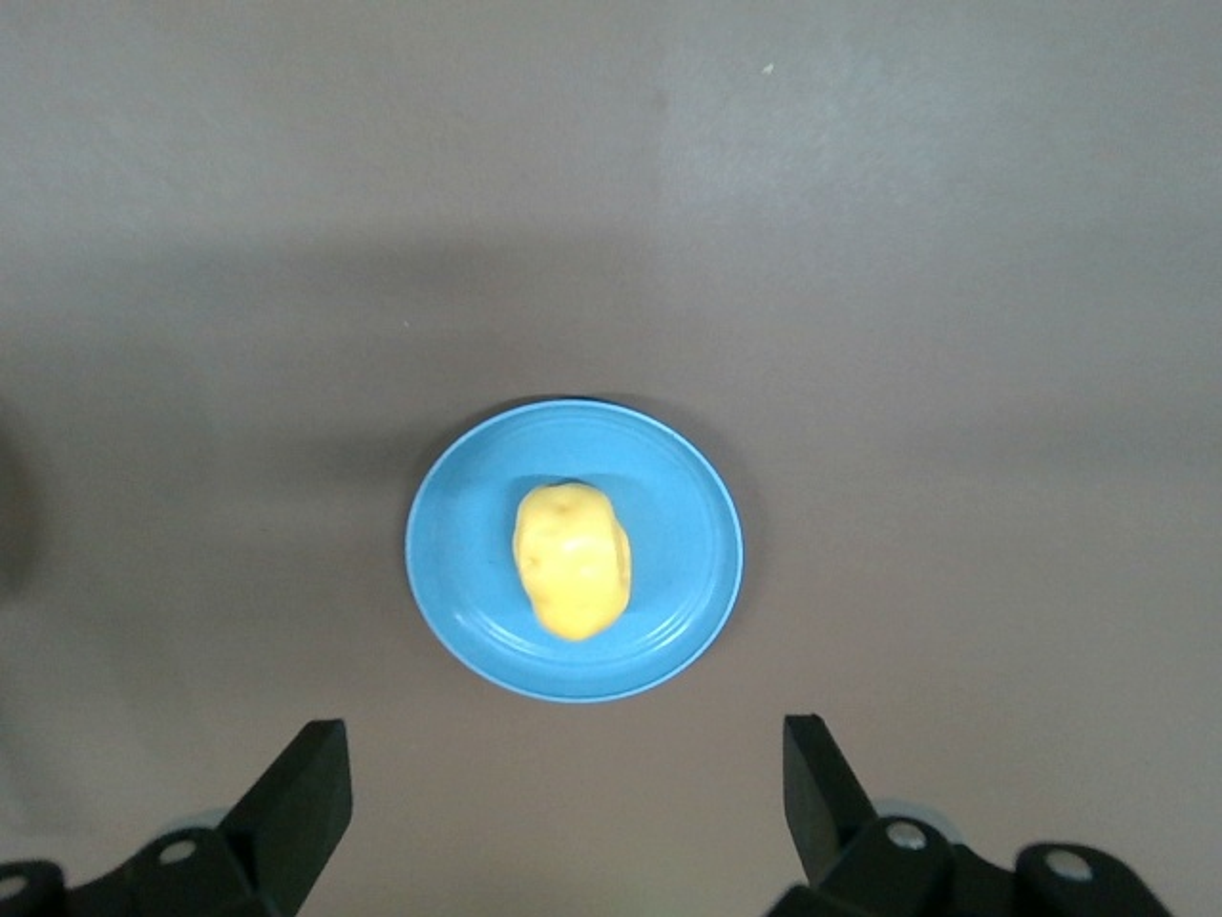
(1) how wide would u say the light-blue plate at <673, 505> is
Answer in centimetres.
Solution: Around 19 cm, I'd say.
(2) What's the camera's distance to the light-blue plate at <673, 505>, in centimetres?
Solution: Somewhere near 43 cm.
